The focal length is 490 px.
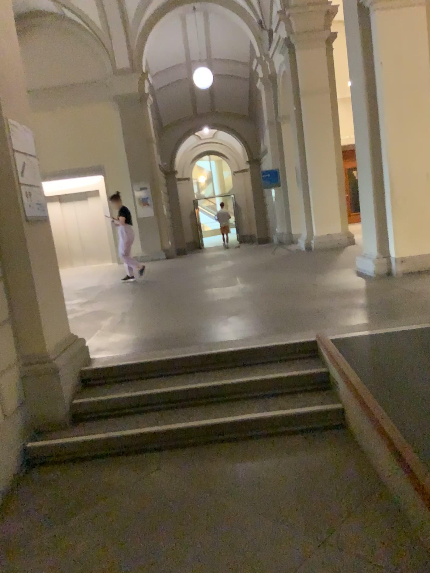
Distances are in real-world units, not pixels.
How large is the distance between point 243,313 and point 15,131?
2.61m

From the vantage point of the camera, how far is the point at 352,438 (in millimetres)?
2869

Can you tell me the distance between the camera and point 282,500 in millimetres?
2406

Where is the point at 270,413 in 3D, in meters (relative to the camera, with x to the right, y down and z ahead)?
(0.36, 0.81, 3.10)

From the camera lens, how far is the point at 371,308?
433cm

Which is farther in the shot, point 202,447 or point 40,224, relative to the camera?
point 40,224

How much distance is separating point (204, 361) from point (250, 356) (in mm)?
354

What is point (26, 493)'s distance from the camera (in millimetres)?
2778

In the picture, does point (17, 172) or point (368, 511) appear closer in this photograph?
point (368, 511)

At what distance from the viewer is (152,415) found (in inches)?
131

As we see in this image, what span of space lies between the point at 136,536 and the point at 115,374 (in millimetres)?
1573

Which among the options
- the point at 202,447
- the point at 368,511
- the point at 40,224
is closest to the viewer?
the point at 368,511

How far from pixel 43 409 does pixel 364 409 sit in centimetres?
210

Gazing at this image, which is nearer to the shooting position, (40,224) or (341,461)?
(341,461)

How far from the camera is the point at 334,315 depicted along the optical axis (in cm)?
429

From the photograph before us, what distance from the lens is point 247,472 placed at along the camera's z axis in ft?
8.83

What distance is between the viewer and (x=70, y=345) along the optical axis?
361 cm

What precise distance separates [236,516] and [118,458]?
1.01 meters

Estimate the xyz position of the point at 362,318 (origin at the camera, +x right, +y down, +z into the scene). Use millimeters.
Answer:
(1234, 265, 4099)

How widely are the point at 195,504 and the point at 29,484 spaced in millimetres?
1083

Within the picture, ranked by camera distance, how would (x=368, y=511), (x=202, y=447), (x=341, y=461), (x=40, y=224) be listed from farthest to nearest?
(x=40, y=224) → (x=202, y=447) → (x=341, y=461) → (x=368, y=511)

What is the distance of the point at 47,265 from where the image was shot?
142 inches

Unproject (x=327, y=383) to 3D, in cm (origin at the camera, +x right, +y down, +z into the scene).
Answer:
(79, 68, 340)
